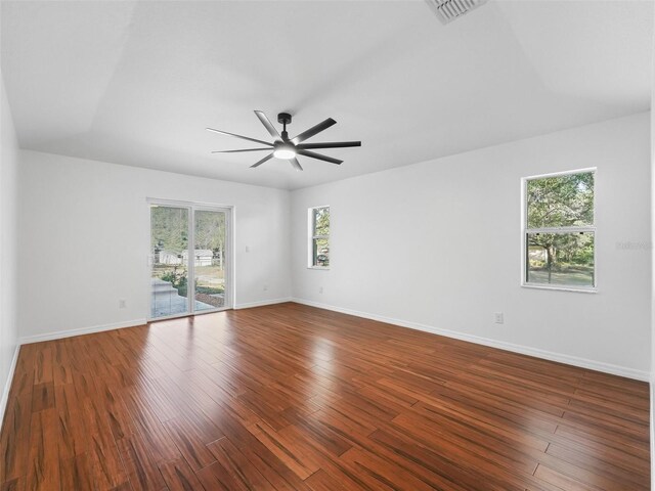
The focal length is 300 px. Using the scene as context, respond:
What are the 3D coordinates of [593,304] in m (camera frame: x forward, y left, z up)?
(3.14, -2.82, -0.62)

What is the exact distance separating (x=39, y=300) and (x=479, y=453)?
5.40m

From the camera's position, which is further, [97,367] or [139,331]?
[139,331]

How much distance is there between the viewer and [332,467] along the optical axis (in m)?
1.73

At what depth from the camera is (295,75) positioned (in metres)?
2.30

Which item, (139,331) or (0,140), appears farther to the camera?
(139,331)

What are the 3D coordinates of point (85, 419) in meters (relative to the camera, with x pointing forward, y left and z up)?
(2.21, 1.80, -1.30)

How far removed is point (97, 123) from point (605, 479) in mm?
5020

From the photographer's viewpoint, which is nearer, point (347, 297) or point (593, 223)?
point (593, 223)

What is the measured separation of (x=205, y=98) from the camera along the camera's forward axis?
8.75ft

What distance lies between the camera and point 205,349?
374 cm

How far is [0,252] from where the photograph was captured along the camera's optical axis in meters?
2.34

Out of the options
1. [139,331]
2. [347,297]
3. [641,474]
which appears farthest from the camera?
[347,297]

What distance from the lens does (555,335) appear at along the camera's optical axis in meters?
3.36

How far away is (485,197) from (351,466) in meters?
3.50

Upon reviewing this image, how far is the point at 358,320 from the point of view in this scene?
17.1ft

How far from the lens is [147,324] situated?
4.92 m

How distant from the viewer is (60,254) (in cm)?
423

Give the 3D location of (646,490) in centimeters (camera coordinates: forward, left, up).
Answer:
(156, -168, -129)

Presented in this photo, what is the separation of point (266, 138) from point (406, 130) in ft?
5.53

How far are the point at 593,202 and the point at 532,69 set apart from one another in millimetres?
1874

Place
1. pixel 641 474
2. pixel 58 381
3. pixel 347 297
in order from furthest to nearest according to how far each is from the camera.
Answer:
1. pixel 347 297
2. pixel 58 381
3. pixel 641 474

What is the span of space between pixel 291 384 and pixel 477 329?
2640 mm
